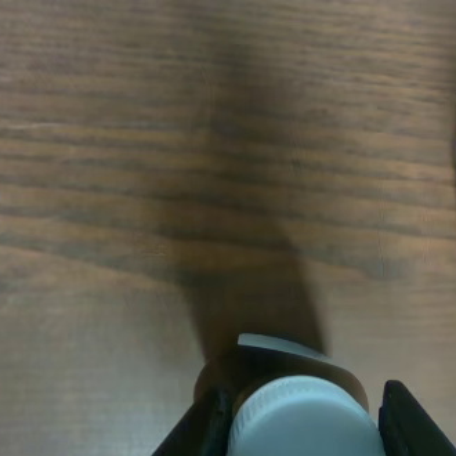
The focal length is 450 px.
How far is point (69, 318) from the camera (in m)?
0.184
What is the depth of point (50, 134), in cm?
19.2
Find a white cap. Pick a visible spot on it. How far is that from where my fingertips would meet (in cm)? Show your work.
Where the fingertips would meet: pixel (287, 409), depth ≈ 9.5 cm
White cap: pixel (306, 448), depth ≈ 7.6 cm
Ahead = object depth - fingertip depth = 7.6 - 9.5 = -1.9 cm
Right of the fingertips ≈ 0.3 cm
Down from the fingertips ≈ 0.0 cm
Distance = sqrt(ahead^2 + right^2 + down^2) = sqrt((-1.9)^2 + 0.3^2 + 0.0^2) = 1.9 cm
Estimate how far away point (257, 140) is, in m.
0.206
